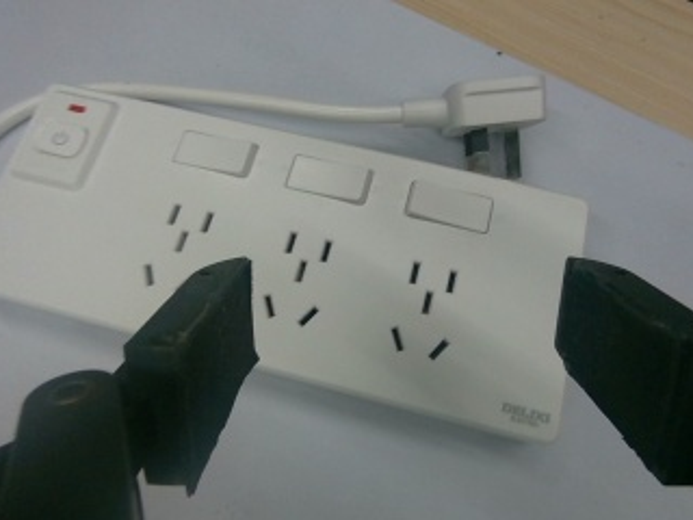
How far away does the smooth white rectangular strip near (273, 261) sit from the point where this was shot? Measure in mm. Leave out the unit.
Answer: 163
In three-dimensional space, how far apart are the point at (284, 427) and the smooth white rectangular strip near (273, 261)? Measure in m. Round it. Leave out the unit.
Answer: 0.06
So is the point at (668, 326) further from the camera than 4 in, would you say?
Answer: No.
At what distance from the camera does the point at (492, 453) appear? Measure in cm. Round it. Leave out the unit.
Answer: 16
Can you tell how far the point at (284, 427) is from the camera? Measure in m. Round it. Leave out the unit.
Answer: 0.17
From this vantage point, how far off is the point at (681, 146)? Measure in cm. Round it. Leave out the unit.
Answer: 19
